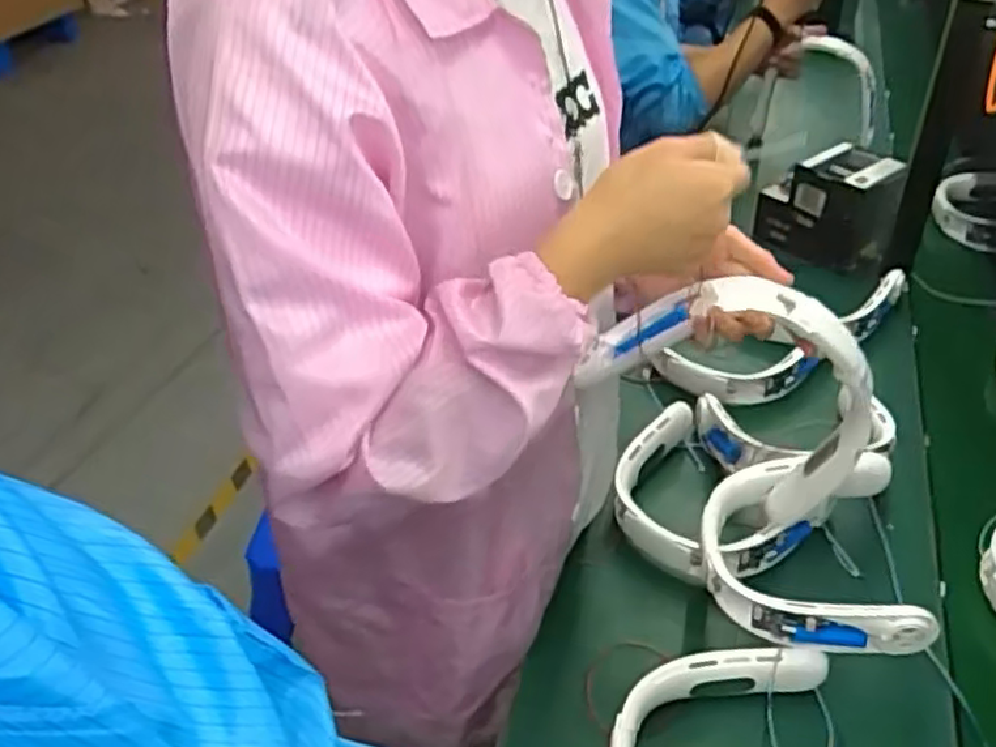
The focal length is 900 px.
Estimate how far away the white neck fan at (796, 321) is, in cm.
81.5
